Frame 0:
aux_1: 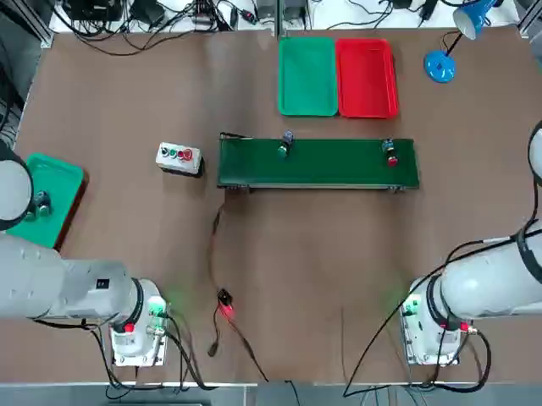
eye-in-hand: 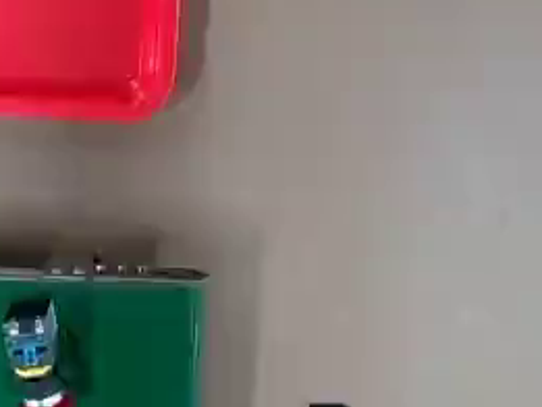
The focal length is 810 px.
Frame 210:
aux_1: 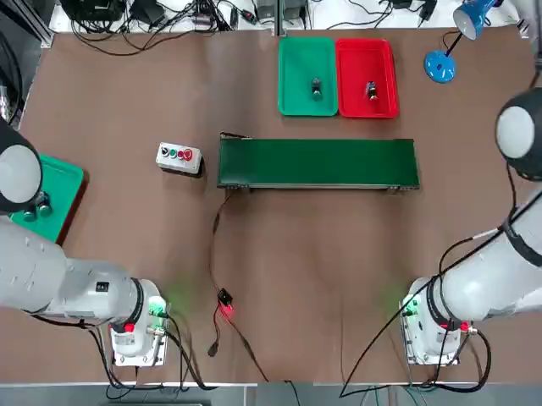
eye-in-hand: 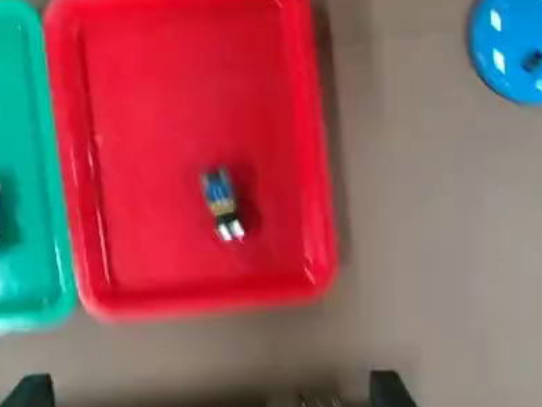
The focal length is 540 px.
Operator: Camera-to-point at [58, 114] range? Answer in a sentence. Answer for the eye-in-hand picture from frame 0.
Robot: The range from the camera to the point at [58, 114] is 56.0 centimetres.
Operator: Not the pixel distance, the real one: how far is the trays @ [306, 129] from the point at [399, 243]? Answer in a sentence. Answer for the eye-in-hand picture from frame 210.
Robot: The estimated distance from the point at [399, 243] to the trays @ [306, 129] is 15.8 centimetres.
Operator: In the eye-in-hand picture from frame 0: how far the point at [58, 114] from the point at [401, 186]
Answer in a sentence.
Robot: A string stretched from the point at [58, 114] to the point at [401, 186] would measure 26.7 centimetres.
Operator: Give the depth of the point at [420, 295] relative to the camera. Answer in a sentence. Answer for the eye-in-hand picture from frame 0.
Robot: Relative to the camera, the point at [420, 295] sits at a depth of 66.8 centimetres.
